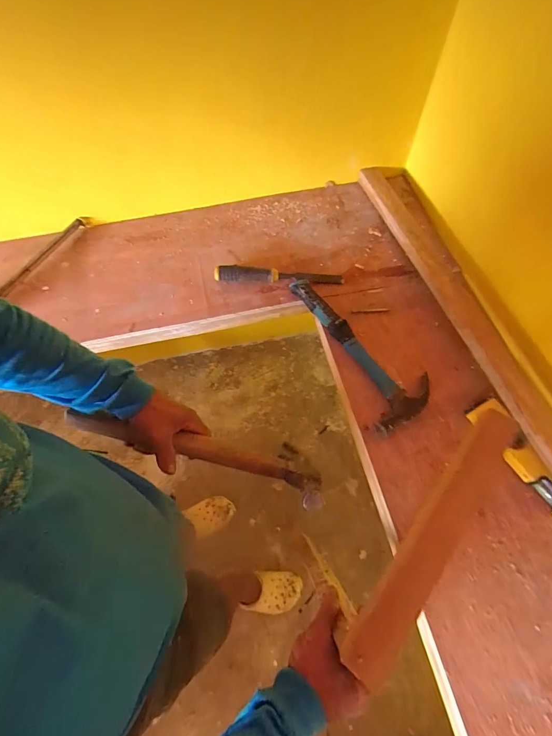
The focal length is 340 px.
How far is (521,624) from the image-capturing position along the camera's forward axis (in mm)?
462

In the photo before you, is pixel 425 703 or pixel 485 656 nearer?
pixel 485 656

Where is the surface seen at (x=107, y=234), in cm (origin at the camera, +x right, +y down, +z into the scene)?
(-37.6, -30.2, 75.1)

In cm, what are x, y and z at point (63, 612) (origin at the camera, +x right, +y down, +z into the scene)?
(-13.5, 15.4, 23.1)

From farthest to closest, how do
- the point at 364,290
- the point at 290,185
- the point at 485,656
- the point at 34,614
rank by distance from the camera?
1. the point at 290,185
2. the point at 364,290
3. the point at 485,656
4. the point at 34,614

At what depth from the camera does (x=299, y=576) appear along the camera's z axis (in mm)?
1099

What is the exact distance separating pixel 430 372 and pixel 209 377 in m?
0.947

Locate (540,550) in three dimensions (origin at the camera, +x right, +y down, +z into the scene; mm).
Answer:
(362, 247, 489)

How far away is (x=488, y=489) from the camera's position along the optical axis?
1.701ft

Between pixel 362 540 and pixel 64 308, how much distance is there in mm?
1084

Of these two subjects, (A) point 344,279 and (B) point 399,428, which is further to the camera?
(A) point 344,279

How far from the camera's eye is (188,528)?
1.164 meters

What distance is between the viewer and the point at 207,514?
1.155 metres

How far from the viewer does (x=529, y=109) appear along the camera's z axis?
21.89 inches

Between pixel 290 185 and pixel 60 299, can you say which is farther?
pixel 290 185

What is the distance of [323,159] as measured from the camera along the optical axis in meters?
0.716

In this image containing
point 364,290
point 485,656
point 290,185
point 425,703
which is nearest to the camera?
point 485,656

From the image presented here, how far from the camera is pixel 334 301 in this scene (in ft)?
2.167

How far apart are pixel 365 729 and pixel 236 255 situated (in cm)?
130.8

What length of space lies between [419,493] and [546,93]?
67.2cm

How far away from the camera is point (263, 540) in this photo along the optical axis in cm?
116.8

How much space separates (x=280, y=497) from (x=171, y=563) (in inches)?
35.89

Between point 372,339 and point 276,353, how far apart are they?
31.68 inches
